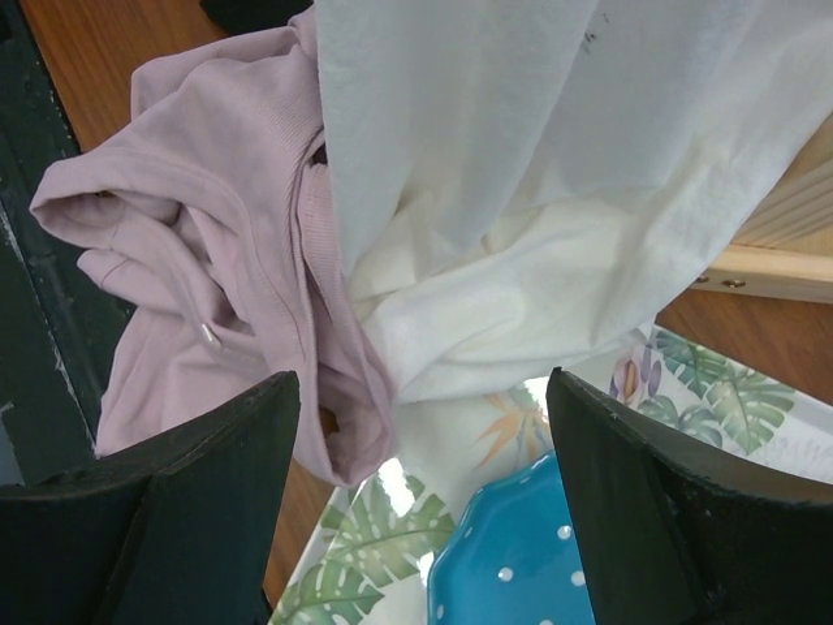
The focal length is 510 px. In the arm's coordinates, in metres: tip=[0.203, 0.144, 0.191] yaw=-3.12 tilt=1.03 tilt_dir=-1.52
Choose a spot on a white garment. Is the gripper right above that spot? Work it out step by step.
White garment: at (544, 162)
Spot straight below the gripper: (438, 390)
Offset right in the picture: about 0.051 m
Offset up in the picture: about 0.100 m
Picture right, in the arm's axes = (cos(yaw), sin(yaw)) = (cos(-3.12), sin(-3.12)) = (-1.000, -0.022)
Picture up, in the arm's axes = (-sin(yaw), cos(yaw)) = (0.022, -1.000)
Move = offset right * picture right + offset up * picture up = 0.051 * (-1.000, -0.022) + 0.100 * (0.022, -1.000) = (-0.049, -0.101) m
Goal = tip + move = (0.203, 0.144) + (-0.049, -0.101) = (0.154, 0.043) m
Length of the move = sqrt((-0.049)^2 + (-0.101)^2) = 0.112 m
Lined up (within 0.02 m)? 0.112 >= 0.02, so no
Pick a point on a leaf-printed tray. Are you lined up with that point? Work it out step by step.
Leaf-printed tray: at (380, 534)
Spot straight below the gripper: (438, 390)
Offset right in the picture: about -0.037 m
Offset up in the picture: about -0.088 m
Picture right, in the arm's axes = (cos(yaw), sin(yaw)) = (cos(-3.12), sin(-3.12)) = (-1.000, -0.022)
Picture up, in the arm's axes = (-sin(yaw), cos(yaw)) = (0.022, -1.000)
Move = offset right * picture right + offset up * picture up = -0.037 * (-1.000, -0.022) + (-0.088) * (0.022, -1.000) = (0.035, 0.089) m
Goal = tip + move = (0.203, 0.144) + (0.035, 0.089) = (0.238, 0.233) m
Length of the move = sqrt(0.035^2 + 0.089^2) = 0.096 m
Lined up (within 0.02 m)? 0.096 >= 0.02, so no
